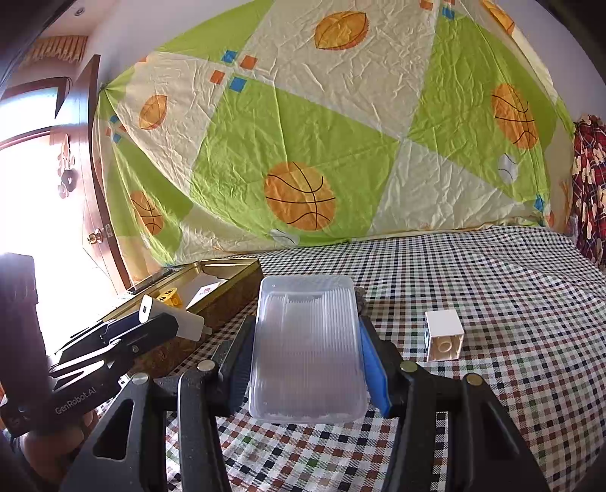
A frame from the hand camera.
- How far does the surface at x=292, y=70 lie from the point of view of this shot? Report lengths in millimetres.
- Approximately 380 mm
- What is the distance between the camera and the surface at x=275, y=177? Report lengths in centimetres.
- Approximately 48.4 cm
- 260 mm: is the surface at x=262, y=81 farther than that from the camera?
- Yes
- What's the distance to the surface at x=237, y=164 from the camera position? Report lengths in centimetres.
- Approximately 49.2 cm
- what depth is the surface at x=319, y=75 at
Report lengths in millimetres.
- Approximately 375 mm
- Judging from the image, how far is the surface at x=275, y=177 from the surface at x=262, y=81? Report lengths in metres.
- Approximately 0.239 m
